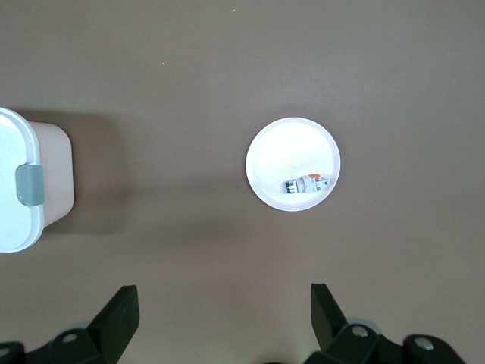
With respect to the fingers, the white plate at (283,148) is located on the right.
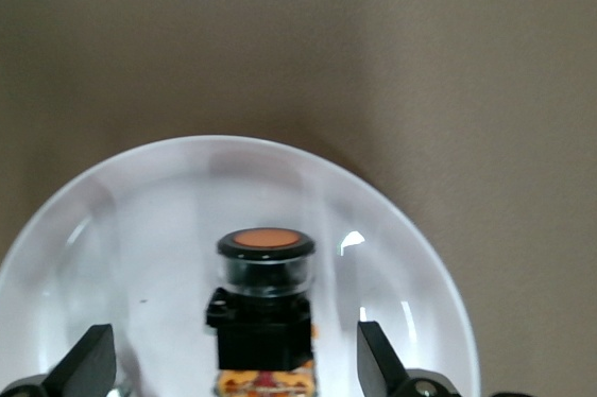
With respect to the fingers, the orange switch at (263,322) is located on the right.
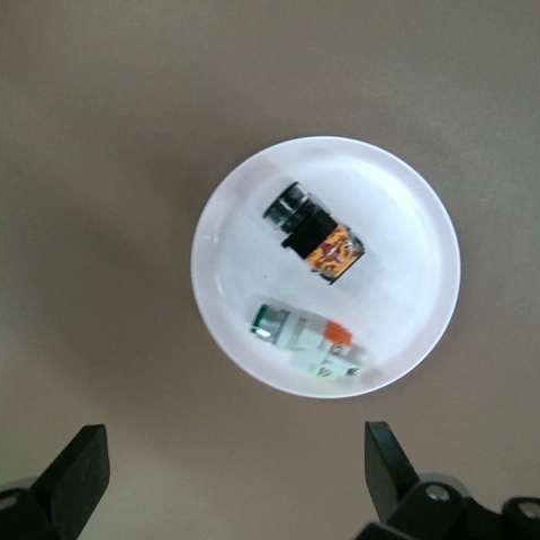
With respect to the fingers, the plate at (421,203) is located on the right.
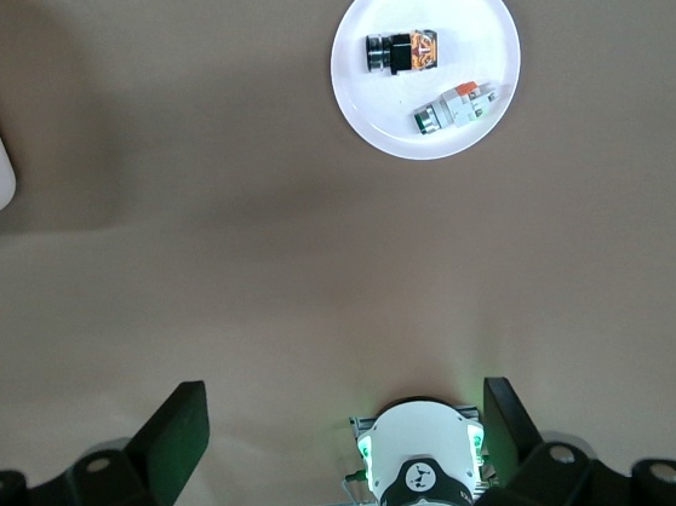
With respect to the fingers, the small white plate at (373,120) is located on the right.
